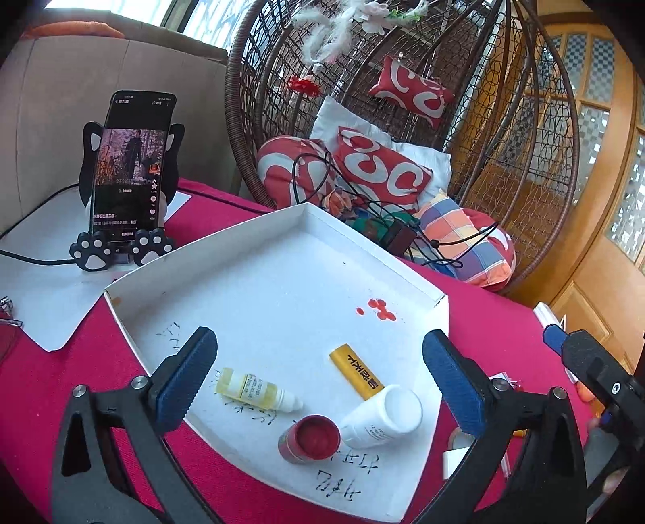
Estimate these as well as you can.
Where along the depth axis is pixel (295,188), counting from the camera? [centimetres] -> ~39 centimeters
Give me the depth of pixel (495,363). [centimetres] -> ~30 centimeters
Guess how far pixel (267,443) is from the lens. [centimetres] -> ~14 centimeters
What's the depth of pixel (415,435) in this frame? [centimetres] -> ~16 centimeters
Give me the depth of pixel (263,116). [centimetres] -> ~53 centimeters
